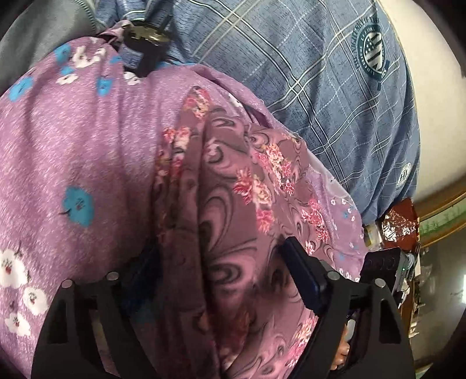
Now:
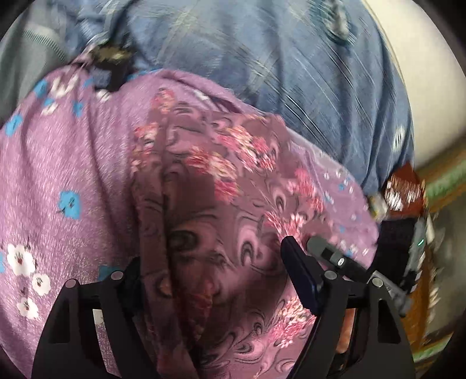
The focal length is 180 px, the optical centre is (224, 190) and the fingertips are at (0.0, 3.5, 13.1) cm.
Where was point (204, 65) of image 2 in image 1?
[242, 70]
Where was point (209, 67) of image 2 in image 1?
[246, 73]
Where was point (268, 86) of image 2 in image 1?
[300, 105]
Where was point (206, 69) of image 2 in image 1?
[243, 75]
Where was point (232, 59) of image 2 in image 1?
[271, 70]
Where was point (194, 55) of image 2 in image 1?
[234, 57]
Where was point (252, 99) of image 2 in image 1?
[281, 115]
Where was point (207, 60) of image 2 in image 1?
[246, 65]
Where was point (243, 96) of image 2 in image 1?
[273, 110]
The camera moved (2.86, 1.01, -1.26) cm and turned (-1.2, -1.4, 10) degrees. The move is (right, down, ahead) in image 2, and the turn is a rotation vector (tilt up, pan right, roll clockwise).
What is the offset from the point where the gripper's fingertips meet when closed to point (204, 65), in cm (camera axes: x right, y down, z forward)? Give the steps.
Match in image 1: (242, 70)
Lens distortion: too large to triangulate
Depth by eye ≈ 22.6 cm
Right of the camera ≈ -3.0 cm
Down from the camera ≈ -19.1 cm
From the fingertips = (right, down, depth) - fingertips = (-3.0, -19.1, 22.6) - (0.0, 3.5, 13.1) = (-3.0, -22.6, 9.5) cm
Would the fingertips close on that exact spot? no
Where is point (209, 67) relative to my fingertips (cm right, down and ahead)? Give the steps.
Match in image 1: (246, 73)
Lens distortion: too large to triangulate
Depth by eye ≈ 23.0 cm
Right of the camera ≈ -2.3 cm
Down from the camera ≈ -19.1 cm
From the fingertips = (right, down, depth) - fingertips = (-2.3, -19.1, 23.0) - (0.0, 3.5, 13.1) = (-2.3, -22.6, 9.9) cm
Would the fingertips close on that exact spot? no
